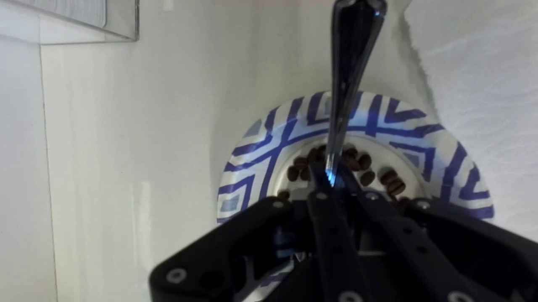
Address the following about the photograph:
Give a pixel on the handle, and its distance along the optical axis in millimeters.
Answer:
(352,45), 122 millimeters

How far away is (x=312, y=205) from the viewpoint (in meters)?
0.12

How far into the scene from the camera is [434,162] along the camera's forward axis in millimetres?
167

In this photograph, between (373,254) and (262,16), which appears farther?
(262,16)

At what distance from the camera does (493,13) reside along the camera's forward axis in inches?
6.34

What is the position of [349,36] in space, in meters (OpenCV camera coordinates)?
(0.030, -0.045, 0.121)

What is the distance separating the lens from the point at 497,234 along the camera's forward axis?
10.3 cm

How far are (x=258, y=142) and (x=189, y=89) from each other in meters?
0.08

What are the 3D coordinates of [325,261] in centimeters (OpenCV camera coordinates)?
(1.4, 2.9, 8.2)

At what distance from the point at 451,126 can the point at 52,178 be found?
33.5cm

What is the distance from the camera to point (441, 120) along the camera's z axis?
0.18 m

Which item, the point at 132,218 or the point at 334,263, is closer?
the point at 334,263

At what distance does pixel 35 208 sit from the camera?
289 millimetres

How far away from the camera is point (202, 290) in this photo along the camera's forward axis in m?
0.09

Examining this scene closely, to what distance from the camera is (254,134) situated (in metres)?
0.19

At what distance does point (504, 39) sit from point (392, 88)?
59 millimetres

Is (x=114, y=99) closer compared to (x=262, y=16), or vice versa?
(x=262, y=16)

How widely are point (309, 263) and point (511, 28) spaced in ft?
0.54
